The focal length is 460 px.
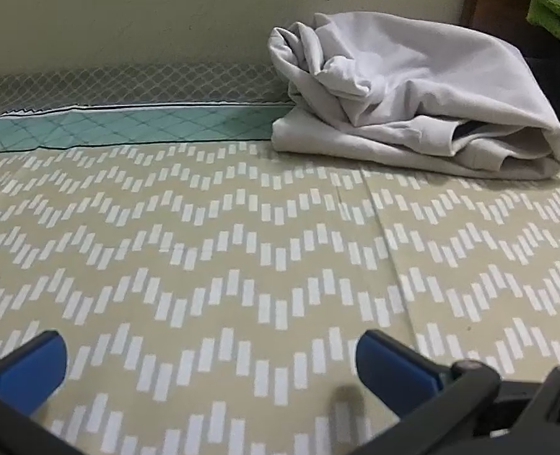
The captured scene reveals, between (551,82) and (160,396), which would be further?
(551,82)

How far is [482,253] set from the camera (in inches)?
8.09

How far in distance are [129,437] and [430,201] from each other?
192mm

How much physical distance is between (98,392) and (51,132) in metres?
0.274

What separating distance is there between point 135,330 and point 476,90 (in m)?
0.262

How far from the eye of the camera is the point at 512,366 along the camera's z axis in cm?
15.2

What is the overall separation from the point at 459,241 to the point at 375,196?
0.055 metres

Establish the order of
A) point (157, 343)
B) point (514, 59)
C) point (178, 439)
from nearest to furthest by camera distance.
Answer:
point (178, 439), point (157, 343), point (514, 59)

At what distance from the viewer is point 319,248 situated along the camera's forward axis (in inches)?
8.28

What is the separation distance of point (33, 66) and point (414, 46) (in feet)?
1.360

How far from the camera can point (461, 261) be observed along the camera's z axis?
20.1cm

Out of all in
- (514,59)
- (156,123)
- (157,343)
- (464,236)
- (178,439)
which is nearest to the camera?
(178,439)

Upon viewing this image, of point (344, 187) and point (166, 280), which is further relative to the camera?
point (344, 187)

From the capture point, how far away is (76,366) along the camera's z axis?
0.495ft

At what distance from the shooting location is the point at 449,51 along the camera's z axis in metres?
0.307

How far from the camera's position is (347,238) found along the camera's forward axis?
0.709 feet

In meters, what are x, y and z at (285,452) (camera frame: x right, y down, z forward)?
(0.003, 0.069, 0.129)

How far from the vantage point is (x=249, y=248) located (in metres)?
0.211

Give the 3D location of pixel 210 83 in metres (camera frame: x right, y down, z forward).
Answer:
(-0.064, -0.136, 0.412)

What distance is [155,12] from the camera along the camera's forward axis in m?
0.422

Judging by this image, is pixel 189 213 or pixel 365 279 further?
pixel 189 213

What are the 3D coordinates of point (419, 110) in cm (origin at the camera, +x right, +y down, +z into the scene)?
(9.2, -7.5, 28.1)

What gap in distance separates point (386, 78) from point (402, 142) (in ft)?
0.217
